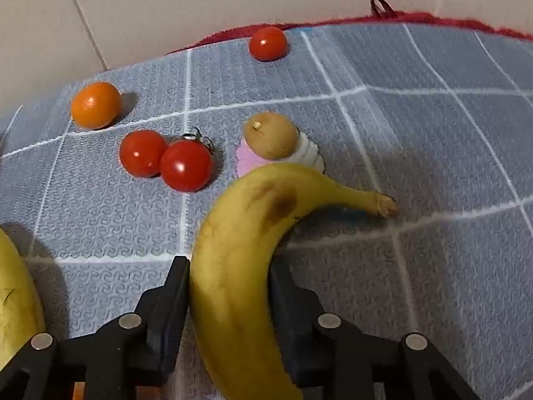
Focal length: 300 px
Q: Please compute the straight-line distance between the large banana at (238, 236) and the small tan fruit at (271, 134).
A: Around 0.064 m, point to point.
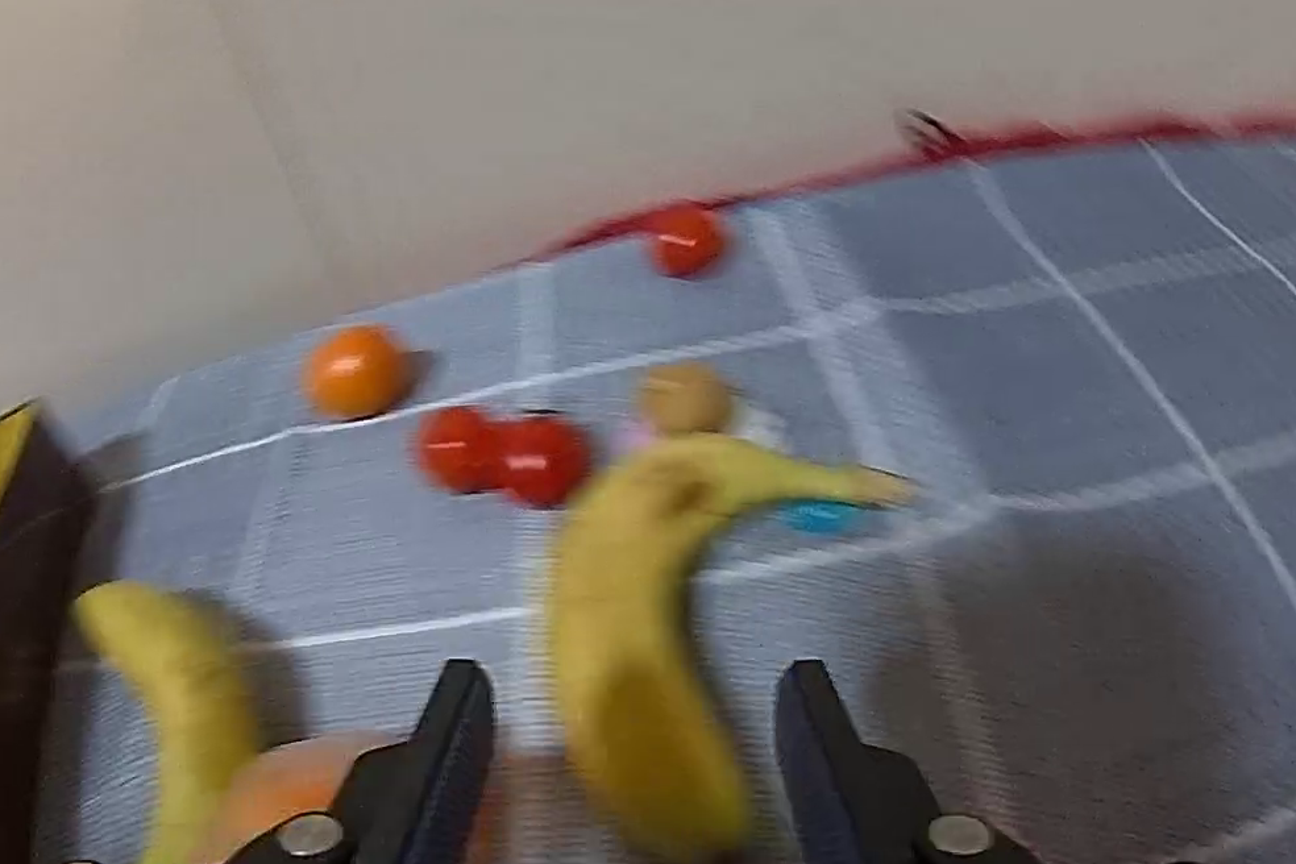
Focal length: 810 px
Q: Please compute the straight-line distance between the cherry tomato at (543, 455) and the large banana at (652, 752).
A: Around 0.107 m, point to point.
